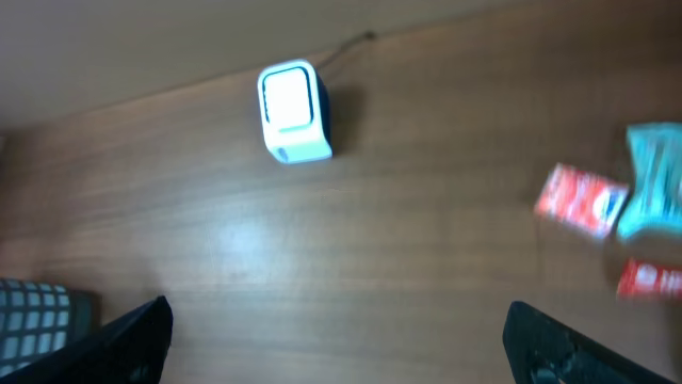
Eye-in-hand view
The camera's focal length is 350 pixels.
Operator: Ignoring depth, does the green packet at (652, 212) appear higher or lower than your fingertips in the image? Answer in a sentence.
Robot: In the image, the green packet at (652, 212) appears higher than the fingertips.
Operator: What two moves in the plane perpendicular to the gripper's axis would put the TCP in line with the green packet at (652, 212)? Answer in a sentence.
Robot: It's 309 millimetres to the right and 89 millimetres down in the gripper's frame.
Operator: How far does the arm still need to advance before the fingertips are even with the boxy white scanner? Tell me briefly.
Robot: 419 millimetres more.
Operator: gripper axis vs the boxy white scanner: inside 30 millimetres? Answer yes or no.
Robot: no
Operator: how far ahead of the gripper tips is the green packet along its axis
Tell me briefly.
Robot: 228 millimetres along the approach axis.
